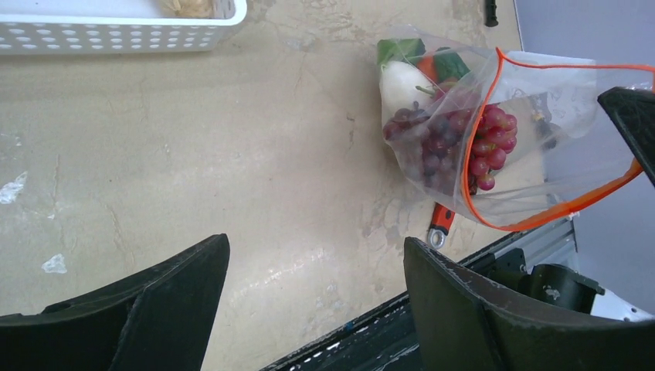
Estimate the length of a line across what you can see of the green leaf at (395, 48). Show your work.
True span ≈ 5.4 cm
Edge pixels: (377, 53), (423, 43)
Apparent span = √((423 − 377)² + (53 − 43)²) = 47 px
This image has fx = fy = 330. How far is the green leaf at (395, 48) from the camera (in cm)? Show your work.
Distance = focal length × true span ÷ apparent span = 330 × 5.4 ÷ 47 = 37.9 cm
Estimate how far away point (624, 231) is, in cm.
63.7
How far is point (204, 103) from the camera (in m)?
0.349
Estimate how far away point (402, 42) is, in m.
0.397
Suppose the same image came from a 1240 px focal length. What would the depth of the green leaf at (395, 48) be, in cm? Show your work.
Distance = focal length × true span ÷ apparent span = 1240 × 5.4 ÷ 47 = 142.5 cm
